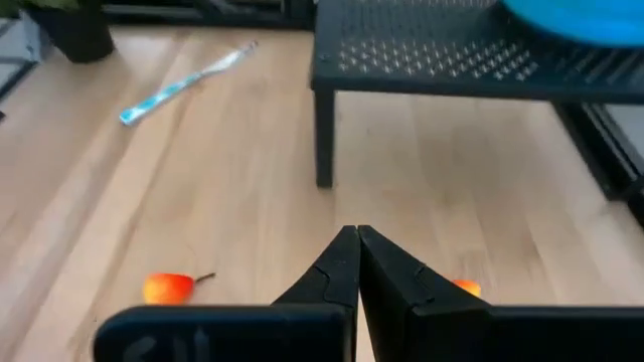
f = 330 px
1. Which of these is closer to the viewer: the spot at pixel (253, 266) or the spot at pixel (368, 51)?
the spot at pixel (368, 51)
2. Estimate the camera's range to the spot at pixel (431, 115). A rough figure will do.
around 0.41 m
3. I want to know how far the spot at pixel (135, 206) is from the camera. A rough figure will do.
around 0.32 m
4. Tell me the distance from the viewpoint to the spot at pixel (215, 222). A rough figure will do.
around 0.31 m
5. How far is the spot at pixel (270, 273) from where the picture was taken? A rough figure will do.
around 0.28 m
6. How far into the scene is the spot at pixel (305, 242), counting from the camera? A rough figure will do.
around 0.30 m
